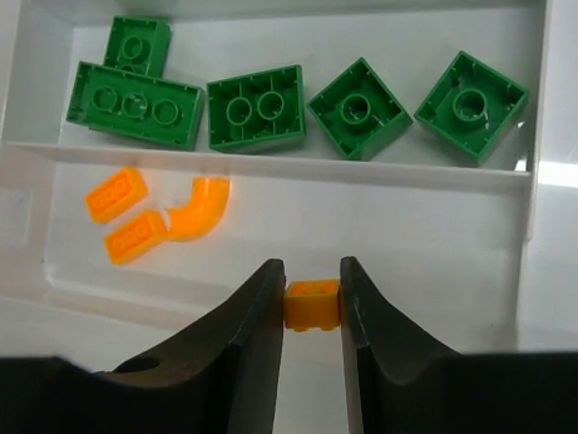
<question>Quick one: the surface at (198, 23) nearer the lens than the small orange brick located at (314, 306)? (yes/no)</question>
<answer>No</answer>
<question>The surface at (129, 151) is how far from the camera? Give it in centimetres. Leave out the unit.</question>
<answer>24.0</answer>
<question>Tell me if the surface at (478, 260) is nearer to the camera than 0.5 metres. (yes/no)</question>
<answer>Yes</answer>
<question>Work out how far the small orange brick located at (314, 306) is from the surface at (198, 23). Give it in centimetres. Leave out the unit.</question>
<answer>18.7</answer>
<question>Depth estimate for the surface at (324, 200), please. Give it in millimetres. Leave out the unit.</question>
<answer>231</answer>
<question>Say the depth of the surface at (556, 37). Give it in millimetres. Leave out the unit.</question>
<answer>195</answer>
